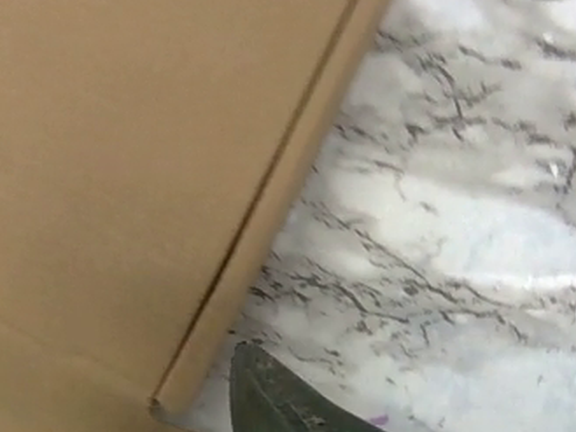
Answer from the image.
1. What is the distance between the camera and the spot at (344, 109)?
23.0 centimeters
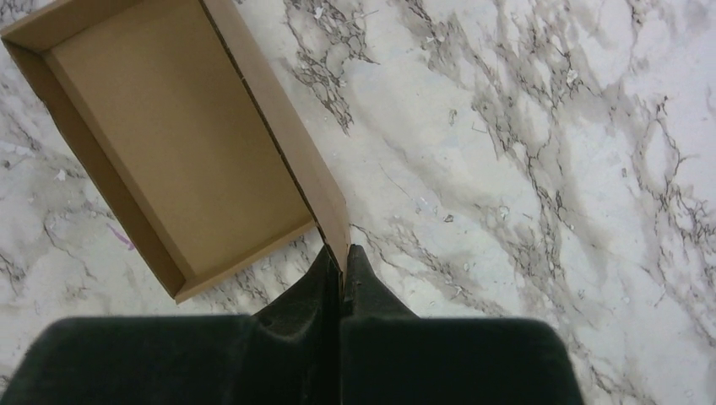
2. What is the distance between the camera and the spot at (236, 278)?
27.7 centimeters
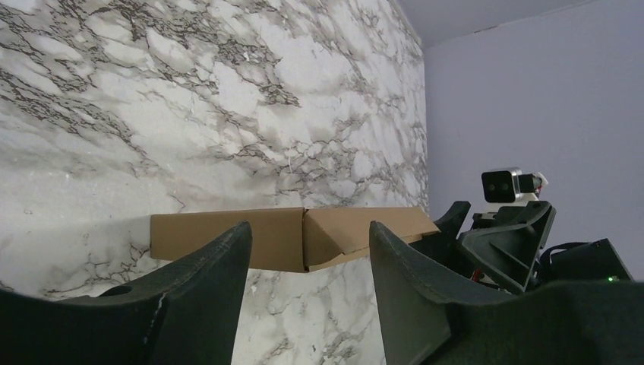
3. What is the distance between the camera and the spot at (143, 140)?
22.7 centimeters
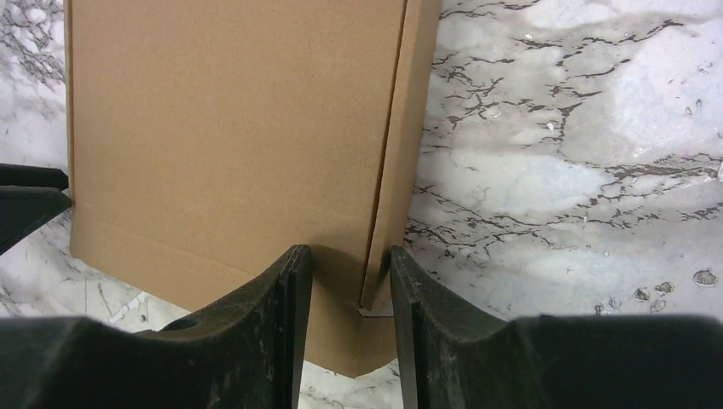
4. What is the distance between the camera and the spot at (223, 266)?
17.6 centimeters
